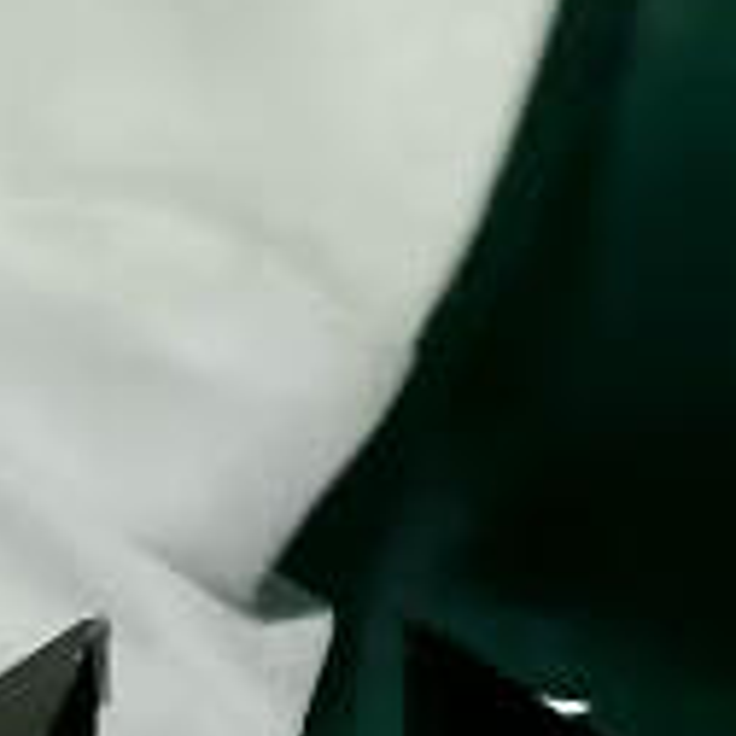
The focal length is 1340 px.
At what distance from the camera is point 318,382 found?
0.558ft

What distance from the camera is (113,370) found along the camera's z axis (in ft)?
0.582

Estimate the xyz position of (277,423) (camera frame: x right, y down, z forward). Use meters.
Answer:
(-0.012, 0.007, 0.174)

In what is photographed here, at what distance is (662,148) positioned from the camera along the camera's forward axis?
14.4cm

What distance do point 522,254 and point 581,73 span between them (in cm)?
2.1

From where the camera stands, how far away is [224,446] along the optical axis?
178 mm

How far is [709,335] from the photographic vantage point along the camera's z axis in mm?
152

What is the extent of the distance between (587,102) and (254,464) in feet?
0.210

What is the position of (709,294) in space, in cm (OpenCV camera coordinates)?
(3.6, -0.8, 14.9)

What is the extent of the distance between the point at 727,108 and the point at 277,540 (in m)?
0.080

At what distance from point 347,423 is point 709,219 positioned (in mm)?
50

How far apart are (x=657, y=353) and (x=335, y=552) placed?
52mm

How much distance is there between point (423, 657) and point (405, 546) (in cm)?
2.7

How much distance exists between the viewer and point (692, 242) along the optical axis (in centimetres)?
14.7

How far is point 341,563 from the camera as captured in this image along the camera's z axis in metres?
0.182

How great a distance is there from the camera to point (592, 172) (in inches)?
5.80

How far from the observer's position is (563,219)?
0.494 feet

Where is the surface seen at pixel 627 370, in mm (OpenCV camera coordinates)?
(29, 0, 156)
